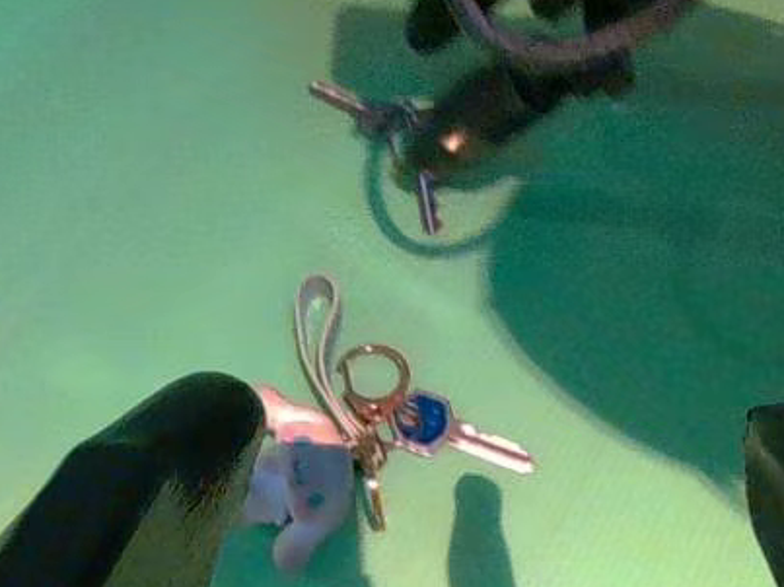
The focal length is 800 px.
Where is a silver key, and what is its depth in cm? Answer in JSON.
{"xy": [425, 426], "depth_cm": 24.3}
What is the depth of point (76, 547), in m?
0.07
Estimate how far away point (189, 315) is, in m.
0.26
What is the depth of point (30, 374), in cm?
24.9
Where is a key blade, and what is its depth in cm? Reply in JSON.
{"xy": [498, 451], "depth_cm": 24.1}
